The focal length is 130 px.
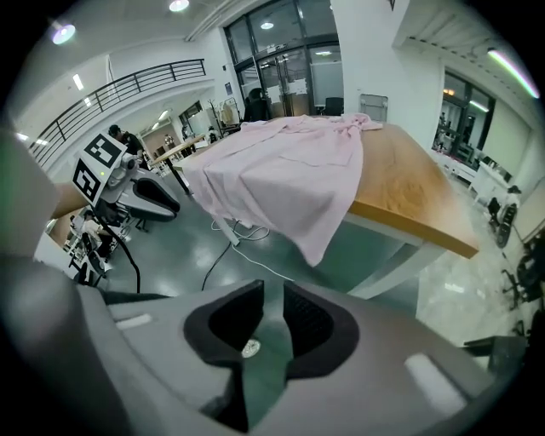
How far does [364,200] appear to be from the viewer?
0.151 meters

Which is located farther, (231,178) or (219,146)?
(219,146)

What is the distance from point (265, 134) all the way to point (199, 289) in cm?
117.0

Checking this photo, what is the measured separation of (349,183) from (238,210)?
0.253 metres

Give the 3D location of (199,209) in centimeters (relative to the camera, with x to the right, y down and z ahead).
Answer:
(-102.8, -12.0, 162.9)

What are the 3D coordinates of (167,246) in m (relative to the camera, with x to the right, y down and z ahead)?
(-1.293, 0.339, 1.274)

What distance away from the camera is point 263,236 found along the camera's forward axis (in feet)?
3.889

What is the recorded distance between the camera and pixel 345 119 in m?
0.475

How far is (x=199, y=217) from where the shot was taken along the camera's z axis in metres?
1.519

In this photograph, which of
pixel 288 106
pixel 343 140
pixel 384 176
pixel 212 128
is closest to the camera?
pixel 384 176

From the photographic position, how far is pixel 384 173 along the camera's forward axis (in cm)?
18.4

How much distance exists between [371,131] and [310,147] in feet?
1.275

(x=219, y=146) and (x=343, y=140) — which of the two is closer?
(x=343, y=140)

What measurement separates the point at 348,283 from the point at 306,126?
3.201ft

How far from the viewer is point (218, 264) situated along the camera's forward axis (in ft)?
3.394

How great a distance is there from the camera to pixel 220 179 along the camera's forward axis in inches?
12.19

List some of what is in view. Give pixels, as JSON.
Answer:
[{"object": "hem", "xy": [313, 261]}]

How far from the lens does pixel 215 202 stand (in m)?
0.368
